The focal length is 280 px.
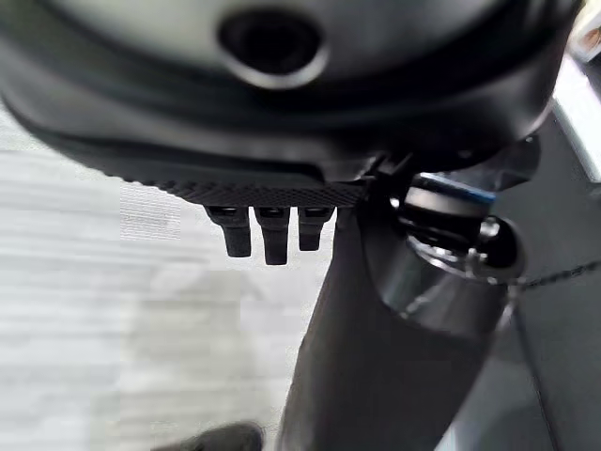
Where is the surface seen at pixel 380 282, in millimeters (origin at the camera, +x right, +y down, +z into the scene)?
(17, 12, 72)

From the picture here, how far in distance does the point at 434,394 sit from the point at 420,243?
0.043 m

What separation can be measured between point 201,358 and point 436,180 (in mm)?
604

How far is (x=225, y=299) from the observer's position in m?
0.603

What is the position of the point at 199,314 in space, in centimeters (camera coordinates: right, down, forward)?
(-23.4, 15.9, 58.2)

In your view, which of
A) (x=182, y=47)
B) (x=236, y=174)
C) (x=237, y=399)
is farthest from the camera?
(x=237, y=399)

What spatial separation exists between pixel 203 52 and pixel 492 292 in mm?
77

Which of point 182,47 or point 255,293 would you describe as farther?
point 255,293

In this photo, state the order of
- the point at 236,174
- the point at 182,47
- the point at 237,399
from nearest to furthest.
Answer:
the point at 182,47 < the point at 236,174 < the point at 237,399

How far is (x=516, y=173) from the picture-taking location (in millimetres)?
68

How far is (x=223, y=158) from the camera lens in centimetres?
6.2

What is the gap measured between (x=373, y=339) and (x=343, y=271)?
2.0 centimetres

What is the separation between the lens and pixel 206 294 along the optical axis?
59.7 cm

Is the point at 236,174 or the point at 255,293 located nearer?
the point at 236,174

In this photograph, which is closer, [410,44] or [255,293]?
[410,44]

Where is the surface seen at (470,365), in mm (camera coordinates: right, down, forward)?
(40, 33, 72)

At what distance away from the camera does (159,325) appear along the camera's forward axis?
559mm

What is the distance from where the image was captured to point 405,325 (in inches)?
2.84

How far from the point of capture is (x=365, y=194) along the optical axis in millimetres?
77

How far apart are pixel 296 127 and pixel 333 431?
0.095 meters

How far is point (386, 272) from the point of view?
7.1 cm

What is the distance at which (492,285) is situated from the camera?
6.6cm

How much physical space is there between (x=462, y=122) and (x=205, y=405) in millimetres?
634
